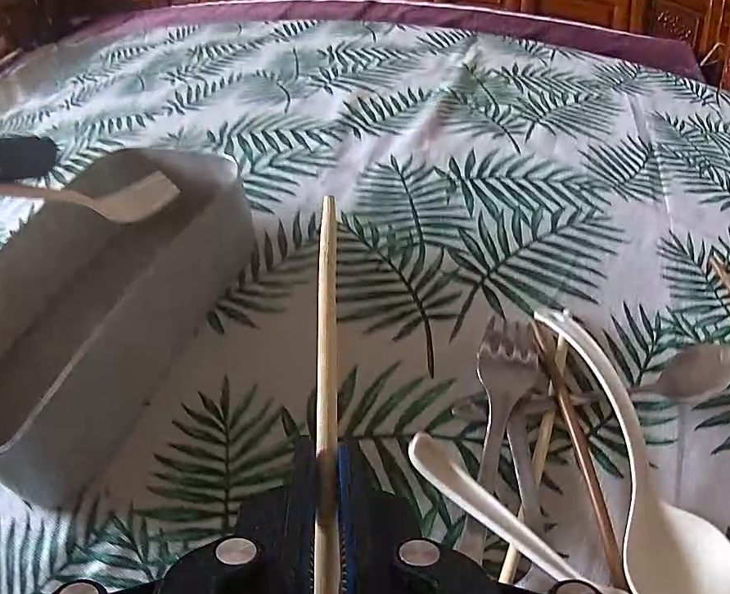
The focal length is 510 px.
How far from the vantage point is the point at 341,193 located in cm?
33.5

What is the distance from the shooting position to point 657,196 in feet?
1.062

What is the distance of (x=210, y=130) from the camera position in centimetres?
41.9

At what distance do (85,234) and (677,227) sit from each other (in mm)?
402

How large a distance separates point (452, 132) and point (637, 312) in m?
0.210

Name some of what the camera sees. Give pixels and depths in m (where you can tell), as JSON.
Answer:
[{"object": "wooden chopstick", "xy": [327, 301]}, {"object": "metal fork", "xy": [502, 367], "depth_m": 0.230}, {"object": "metal spoon", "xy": [698, 371], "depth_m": 0.203}]

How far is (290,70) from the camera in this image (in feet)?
1.664

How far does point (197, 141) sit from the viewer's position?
1.340 ft

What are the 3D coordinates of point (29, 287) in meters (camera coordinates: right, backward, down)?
(-0.207, -0.263, -0.009)

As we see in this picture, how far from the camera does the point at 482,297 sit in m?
0.264

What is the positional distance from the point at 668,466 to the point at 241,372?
0.208 m

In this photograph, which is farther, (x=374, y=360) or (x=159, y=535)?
(x=374, y=360)

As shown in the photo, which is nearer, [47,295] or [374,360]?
[374,360]

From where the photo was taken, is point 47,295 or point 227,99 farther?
point 227,99

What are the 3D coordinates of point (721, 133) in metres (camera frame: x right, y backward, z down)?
(0.364, -0.400, -0.170)

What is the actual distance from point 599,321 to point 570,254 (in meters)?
0.052

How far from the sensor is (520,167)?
34.9 centimetres

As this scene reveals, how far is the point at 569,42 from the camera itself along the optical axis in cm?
86.9
